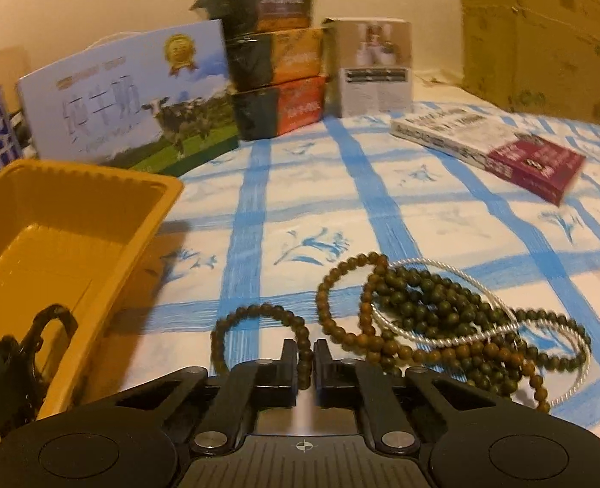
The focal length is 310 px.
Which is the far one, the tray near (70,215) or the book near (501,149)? the book
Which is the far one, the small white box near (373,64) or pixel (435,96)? pixel (435,96)
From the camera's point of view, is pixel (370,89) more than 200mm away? yes
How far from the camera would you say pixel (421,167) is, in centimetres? 33.6cm
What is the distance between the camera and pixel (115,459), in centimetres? 4.1cm
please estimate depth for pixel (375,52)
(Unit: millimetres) 454mm
